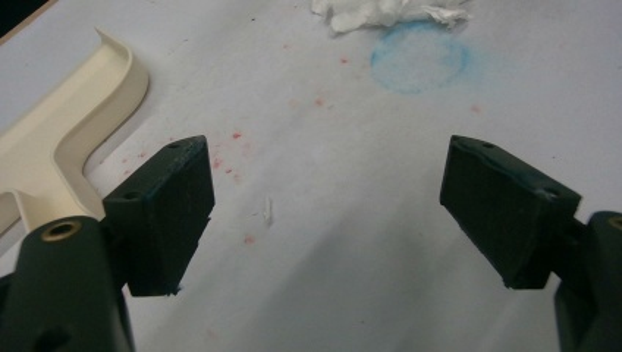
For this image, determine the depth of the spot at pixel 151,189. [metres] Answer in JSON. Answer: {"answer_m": 0.072}
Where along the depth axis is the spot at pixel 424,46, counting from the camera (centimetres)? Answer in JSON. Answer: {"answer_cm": 15.8}
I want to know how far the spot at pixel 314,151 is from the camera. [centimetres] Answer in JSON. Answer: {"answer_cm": 14.6}
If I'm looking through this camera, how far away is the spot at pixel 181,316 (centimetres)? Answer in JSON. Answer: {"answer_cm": 12.7}
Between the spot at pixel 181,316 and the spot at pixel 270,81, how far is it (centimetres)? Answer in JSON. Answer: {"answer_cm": 12.4}
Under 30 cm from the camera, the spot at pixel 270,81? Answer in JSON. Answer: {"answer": true}
